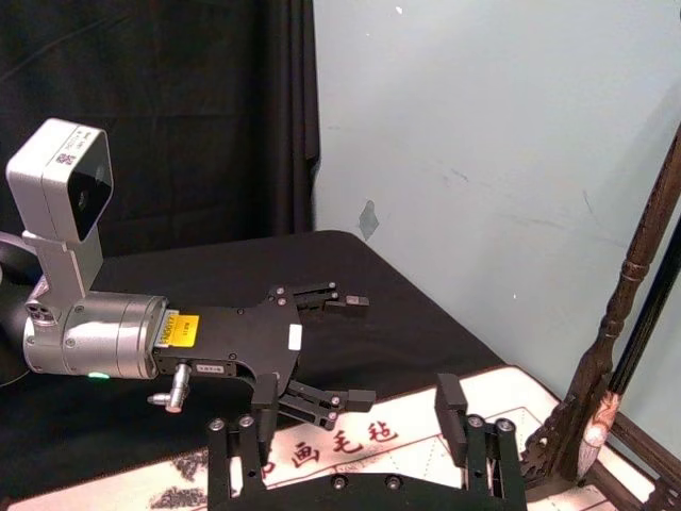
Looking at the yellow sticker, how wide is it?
22 millimeters

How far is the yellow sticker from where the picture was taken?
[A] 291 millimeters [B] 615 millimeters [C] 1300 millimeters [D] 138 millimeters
A

